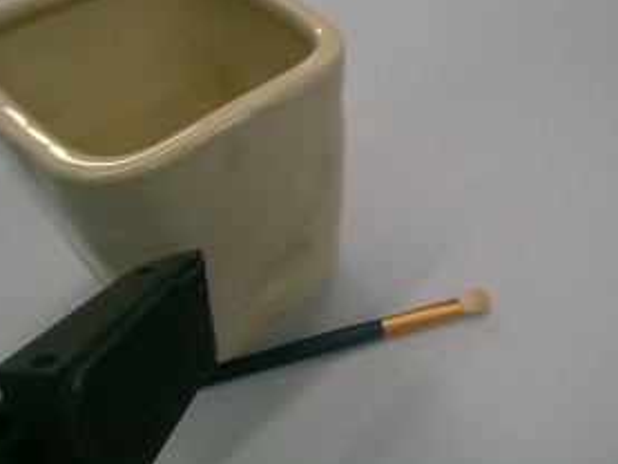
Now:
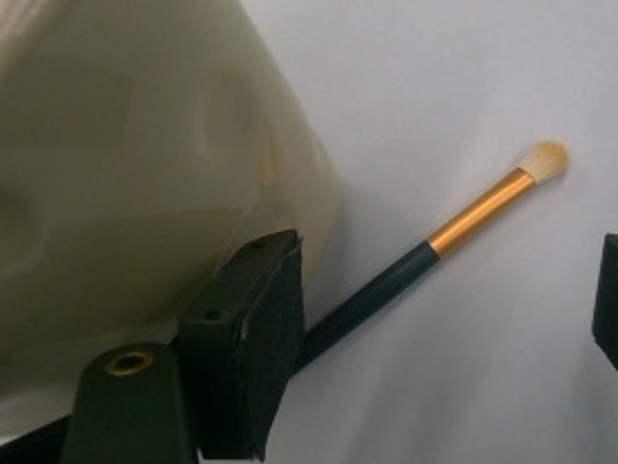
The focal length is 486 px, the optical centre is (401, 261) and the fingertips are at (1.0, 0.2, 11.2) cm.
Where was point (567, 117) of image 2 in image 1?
[498, 281]
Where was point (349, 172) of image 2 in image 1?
[346, 261]
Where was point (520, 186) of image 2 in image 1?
[453, 309]
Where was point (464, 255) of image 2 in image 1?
[402, 340]
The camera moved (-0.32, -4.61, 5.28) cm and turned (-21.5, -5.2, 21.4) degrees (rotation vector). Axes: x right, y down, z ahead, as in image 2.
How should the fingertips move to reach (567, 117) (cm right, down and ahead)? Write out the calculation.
Same point in image 1: (498, 281)
Lens distortion: small
With the camera's turn undone = (498, 281) rotated by (21.5, 5.2, -21.4) degrees = (518, 44)
Disparity in y = 44 - 117 = -73 px
Pixels from centre = 44 - 261 = -217 px
Depth = (focal length · move down - pixels from centre · move ahead) / disparity = (486 · (-4.61) - (-217) · 5.28) / (-73) = (-2240.46 - (-1145.76)) / (-73) = -1094.7 / (-73) = 15.0 cm
Right of the camera = (x - centre x) · depth / focal length = (567 - 401) · 15.0 / 486 = 5.1 cm
Down from the camera = (y - centre y) · depth / focal length = (117 - 261) · 15.0 / 486 = -4.4 cm
Offset = (right, down, depth) - fingertips = (5.1, -4.4, 15.0) - (1.0, 0.2, 11.2) = (4.1, -4.6, 3.8) cm
Between the fingers? no
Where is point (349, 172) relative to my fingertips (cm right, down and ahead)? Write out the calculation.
Same point in image 1: (346, 261)
Lens distortion: small
With the camera's turn undone = (346, 261) rotated by (21.5, 5.2, -21.4) degrees = (356, 88)
Disparity in y = 88 - 172 = -84 px
Pixels from centre = 88 - 261 = -173 px
Depth = (focal length · move down - pixels from centre · move ahead) / disparity = (486 · (-4.61) - (-173) · 5.28) / (-84) = (-2240.46 - (-913.44)) / (-84) = -1327.02 / (-84) = 15.8 cm
Right of the camera = (x - centre x) · depth / focal length = (349 - 401) · 15.8 / 486 = -1.7 cm
Down from the camera = (y - centre y) · depth / focal length = (172 - 261) · 15.8 / 486 = -2.9 cm
Offset = (right, down, depth) - fingertips = (-1.7, -2.9, 15.8) - (1.0, 0.2, 11.2) = (-2.7, -3.1, 4.6) cm
Between the fingers? no
